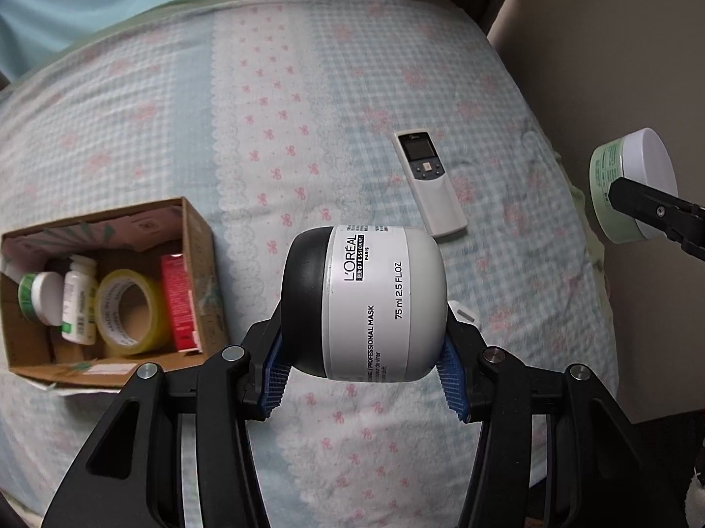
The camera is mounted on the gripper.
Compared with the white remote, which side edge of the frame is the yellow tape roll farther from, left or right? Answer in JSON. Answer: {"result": "right"}
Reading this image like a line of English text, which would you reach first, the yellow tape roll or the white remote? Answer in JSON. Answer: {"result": "the yellow tape roll"}
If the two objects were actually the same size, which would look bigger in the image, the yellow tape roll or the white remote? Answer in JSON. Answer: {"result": "the yellow tape roll"}
